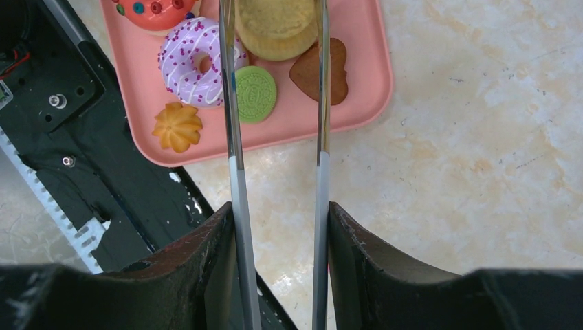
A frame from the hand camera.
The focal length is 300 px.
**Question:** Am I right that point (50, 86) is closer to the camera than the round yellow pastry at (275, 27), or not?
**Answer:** no

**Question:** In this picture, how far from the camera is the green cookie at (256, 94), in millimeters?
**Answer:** 229mm

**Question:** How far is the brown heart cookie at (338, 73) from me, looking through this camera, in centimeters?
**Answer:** 23.1cm

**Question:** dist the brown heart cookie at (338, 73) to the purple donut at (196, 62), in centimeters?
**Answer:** 11.2cm

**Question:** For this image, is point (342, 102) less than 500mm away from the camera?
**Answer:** yes

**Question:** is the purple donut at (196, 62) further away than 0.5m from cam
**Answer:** no

